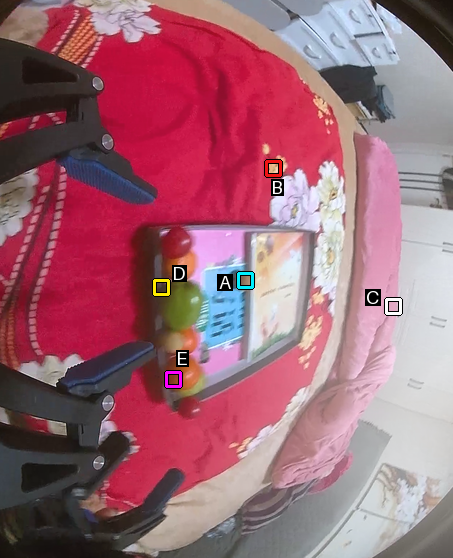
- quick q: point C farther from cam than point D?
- Yep
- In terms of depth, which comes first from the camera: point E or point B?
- Point E
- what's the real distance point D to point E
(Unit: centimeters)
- 9.8cm
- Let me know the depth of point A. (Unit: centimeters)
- 29.0cm
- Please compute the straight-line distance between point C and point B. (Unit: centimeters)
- 114.5cm
